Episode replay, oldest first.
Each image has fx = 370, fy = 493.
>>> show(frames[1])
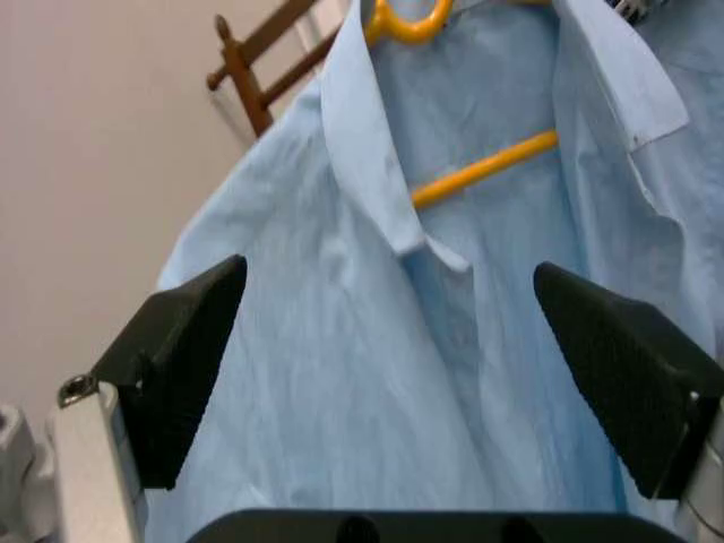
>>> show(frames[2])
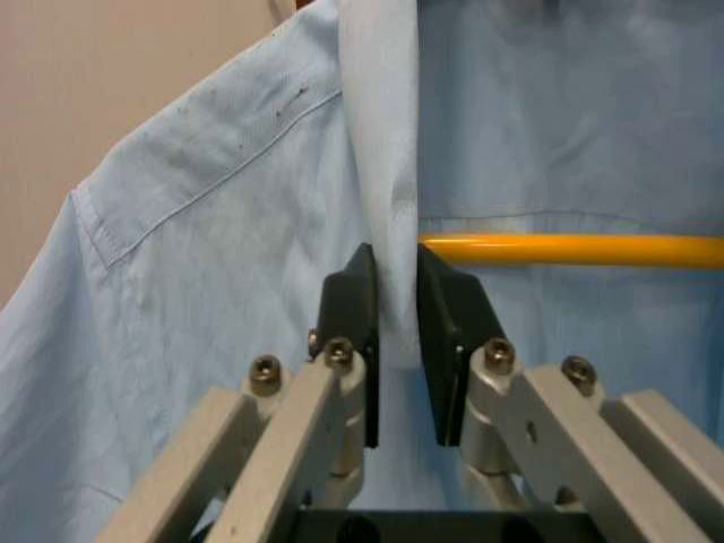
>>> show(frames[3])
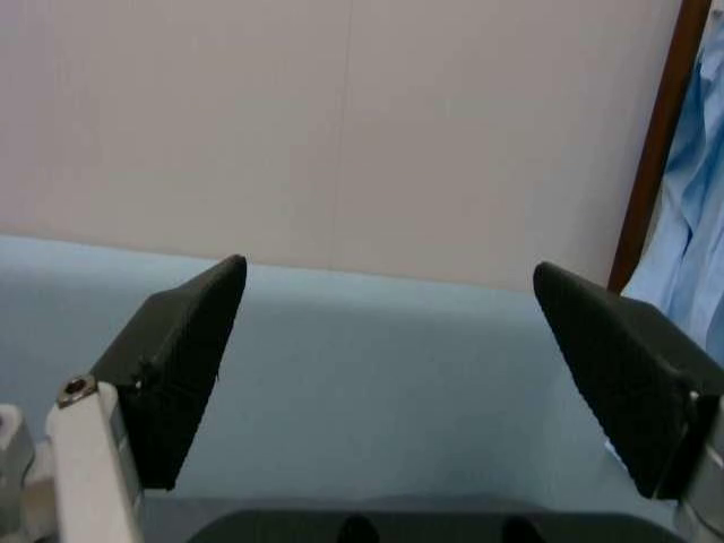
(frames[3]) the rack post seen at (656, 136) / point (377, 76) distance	0.661 meters
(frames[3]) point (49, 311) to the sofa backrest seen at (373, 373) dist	0.660 meters
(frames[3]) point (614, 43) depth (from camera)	0.809 meters
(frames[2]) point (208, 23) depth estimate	0.589 meters
